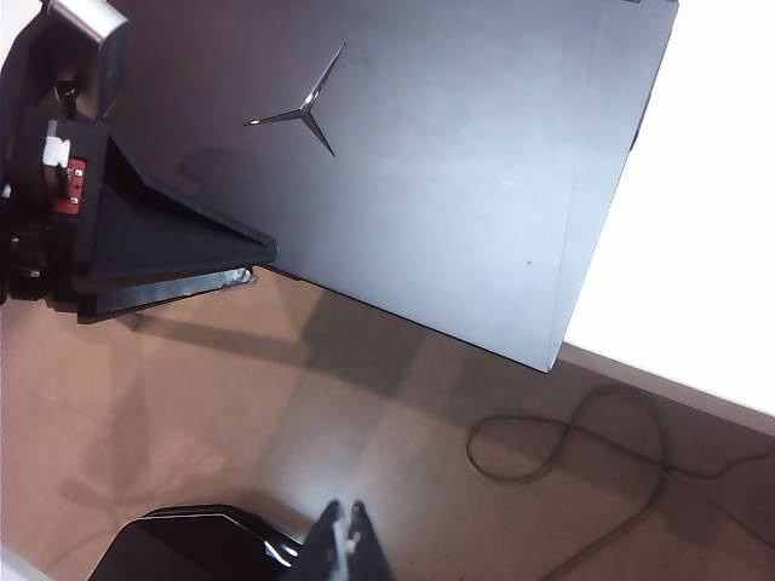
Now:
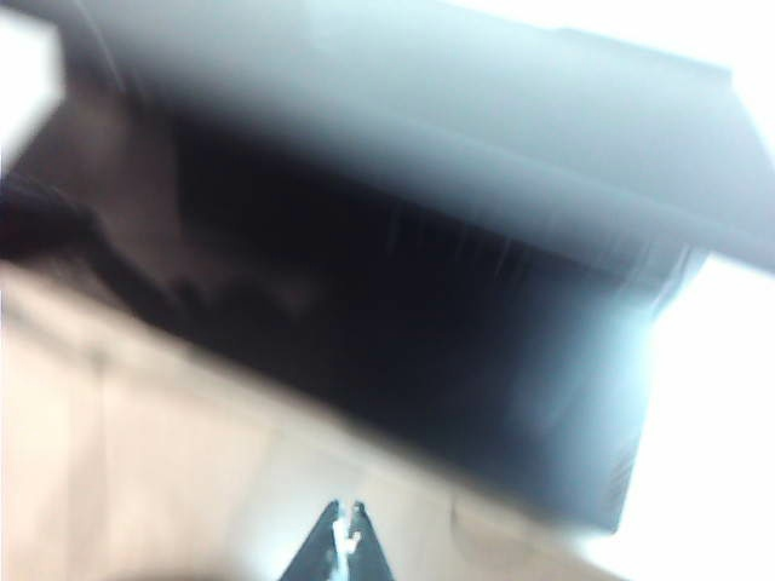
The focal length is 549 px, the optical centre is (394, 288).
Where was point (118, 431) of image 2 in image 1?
hidden
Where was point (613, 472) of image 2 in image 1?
[564, 270]
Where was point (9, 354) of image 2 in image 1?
hidden
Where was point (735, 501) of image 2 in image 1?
[672, 303]
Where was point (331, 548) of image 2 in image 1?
on the gripper
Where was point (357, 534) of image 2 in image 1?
on the gripper
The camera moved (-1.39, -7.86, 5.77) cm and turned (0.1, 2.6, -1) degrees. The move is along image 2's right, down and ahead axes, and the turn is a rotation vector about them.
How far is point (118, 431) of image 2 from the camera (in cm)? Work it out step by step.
Same point in image 1: hidden, so can't triangulate
Estimated depth ~ 25.2 cm
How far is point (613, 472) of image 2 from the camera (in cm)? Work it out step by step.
Same point in image 1: (564, 270)
Lens distortion: small
Corrected for the turn = (564, 270) rotated by (-0.1, -2.6, 1) degrees = (537, 274)
Shift in y = 274 - 472 = -198 px
Pixels from centre = 274 - 288 = -14 px
Depth = (focal length * move down - pixels from centre * move ahead) / shift = (549 * (-7.86) - (-14) * 5.77) / (-198) = (-4315.14 - (-80.78)) / (-198) = -4234.36 / (-198) = 21.4 cm
